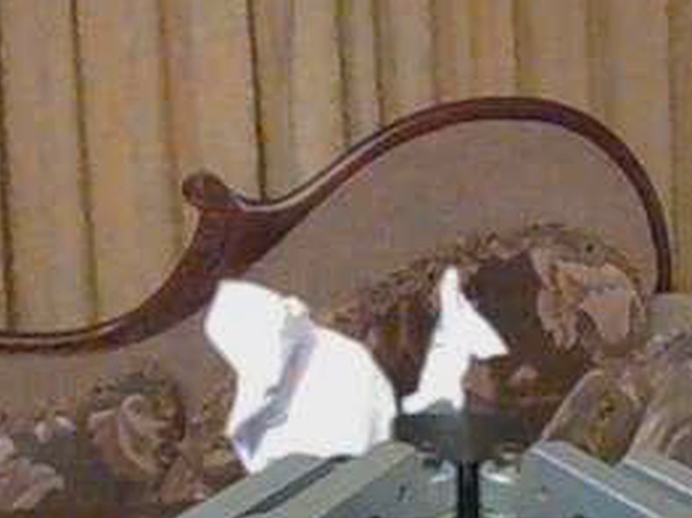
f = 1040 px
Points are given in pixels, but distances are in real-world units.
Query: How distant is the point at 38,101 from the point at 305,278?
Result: 0.89 m
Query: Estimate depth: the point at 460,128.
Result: 1.79 m
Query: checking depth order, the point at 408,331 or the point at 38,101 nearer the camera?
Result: the point at 408,331
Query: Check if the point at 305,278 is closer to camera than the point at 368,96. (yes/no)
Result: yes
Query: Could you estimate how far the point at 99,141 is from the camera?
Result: 2.31 m
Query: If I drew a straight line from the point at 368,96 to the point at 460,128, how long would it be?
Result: 0.54 m
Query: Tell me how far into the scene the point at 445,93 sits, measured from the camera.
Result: 2.30 m
